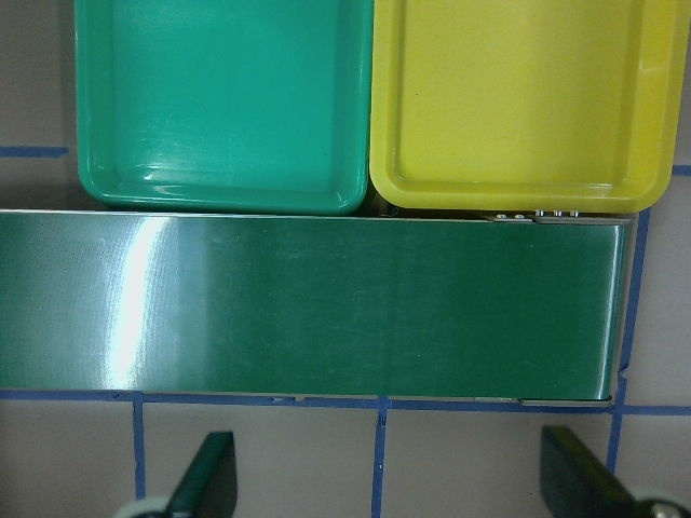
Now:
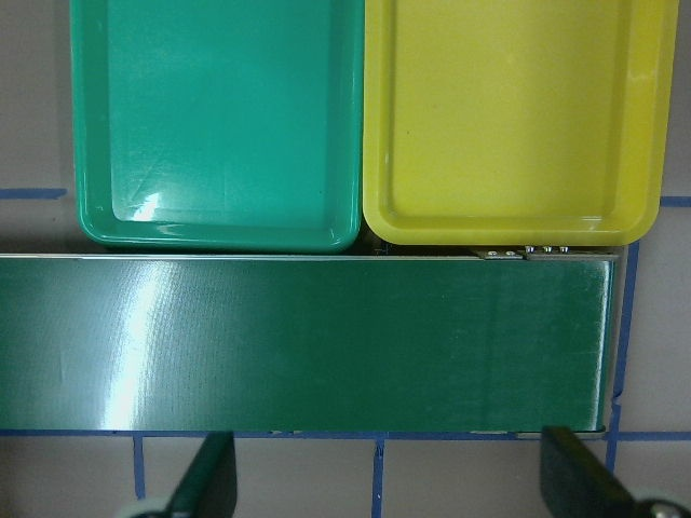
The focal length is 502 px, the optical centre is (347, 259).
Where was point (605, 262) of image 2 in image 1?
[615, 227]
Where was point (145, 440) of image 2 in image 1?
[145, 406]
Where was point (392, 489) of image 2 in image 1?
[393, 460]
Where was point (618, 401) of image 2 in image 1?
[624, 374]
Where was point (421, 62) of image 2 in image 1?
[431, 21]
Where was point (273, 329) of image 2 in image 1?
[276, 290]
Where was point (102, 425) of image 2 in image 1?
[99, 387]
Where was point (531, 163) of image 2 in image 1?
[542, 128]
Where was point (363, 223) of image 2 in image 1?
[370, 187]
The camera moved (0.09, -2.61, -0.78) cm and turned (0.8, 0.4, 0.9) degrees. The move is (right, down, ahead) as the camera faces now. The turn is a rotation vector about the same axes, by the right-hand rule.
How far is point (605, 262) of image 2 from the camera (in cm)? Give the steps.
Same point in image 1: (615, 227)
Lens distortion: small
Corrected for the turn = (615, 227) rotated by (-0.8, -0.4, -0.9) degrees = (610, 230)
Parallax in y = 230 - 262 = -32 px
Pixels from centre = 230 - 259 = -29 px
Depth = (focal length · move down - pixels from centre · move ahead) / parallax = (502 · (-2.61) - (-29) · (-0.78)) / (-32) = (-1310.22 - 22.62) / (-32) = -1332.84 / (-32) = 41.7 cm
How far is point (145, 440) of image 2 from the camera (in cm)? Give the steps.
Same point in image 1: (145, 406)
Lens distortion: small
Corrected for the turn = (145, 406) rotated by (-0.8, -0.4, -0.9) degrees = (142, 417)
Parallax in y = 417 - 440 = -23 px
Pixels from centre = 417 - 259 = 158 px
Depth = (focal length · move down - pixels from centre · move ahead) / parallax = (502 · (-2.61) - 158 · (-0.78)) / (-23) = (-1310.22 - (-123.24)) / (-23) = -1186.98 / (-23) = 51.6 cm
